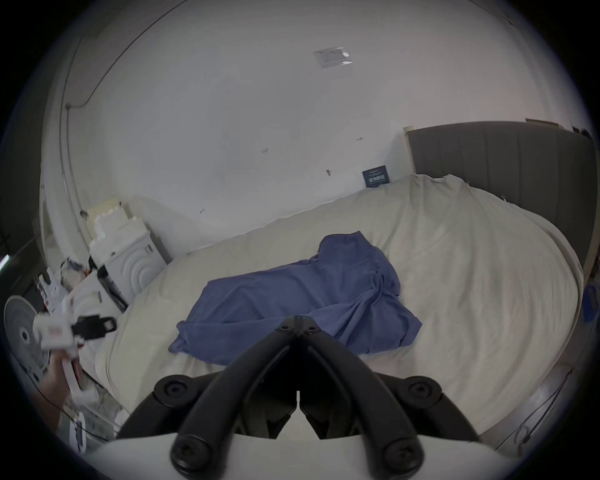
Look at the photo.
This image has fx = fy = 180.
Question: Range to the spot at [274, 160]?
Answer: 1.087 m

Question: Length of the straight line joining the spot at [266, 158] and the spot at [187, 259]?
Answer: 0.886 m

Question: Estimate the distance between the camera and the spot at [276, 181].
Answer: 1.146 m

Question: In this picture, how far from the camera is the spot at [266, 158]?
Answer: 1.081 m

